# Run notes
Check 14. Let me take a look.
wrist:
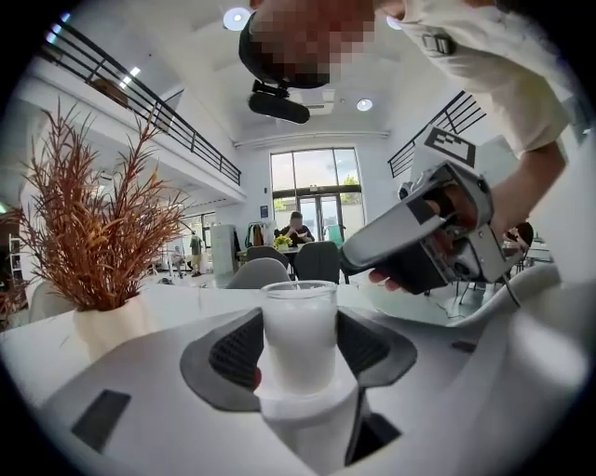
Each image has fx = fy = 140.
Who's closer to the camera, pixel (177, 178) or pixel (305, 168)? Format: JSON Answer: {"value": "pixel (177, 178)"}
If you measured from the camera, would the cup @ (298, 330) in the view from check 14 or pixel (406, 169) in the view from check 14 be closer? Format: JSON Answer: {"value": "cup @ (298, 330) in the view from check 14"}
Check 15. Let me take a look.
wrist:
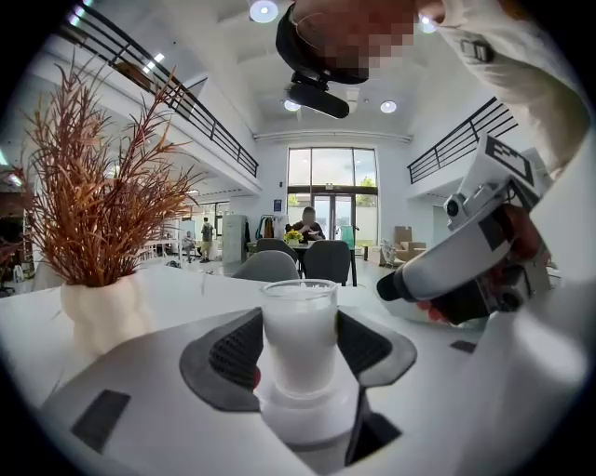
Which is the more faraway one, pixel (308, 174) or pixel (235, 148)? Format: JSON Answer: {"value": "pixel (308, 174)"}
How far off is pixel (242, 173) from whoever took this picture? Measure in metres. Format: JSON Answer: {"value_m": 3.86}
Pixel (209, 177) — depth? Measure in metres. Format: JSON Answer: {"value_m": 3.49}
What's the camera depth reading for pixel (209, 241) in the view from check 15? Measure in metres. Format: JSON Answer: {"value_m": 5.20}
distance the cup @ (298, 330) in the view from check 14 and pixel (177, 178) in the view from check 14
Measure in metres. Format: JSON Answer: {"value_m": 4.38}
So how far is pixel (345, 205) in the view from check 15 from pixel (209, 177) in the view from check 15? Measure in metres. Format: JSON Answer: {"value_m": 4.64}
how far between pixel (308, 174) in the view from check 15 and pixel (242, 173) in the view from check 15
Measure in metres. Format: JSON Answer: {"value_m": 2.51}
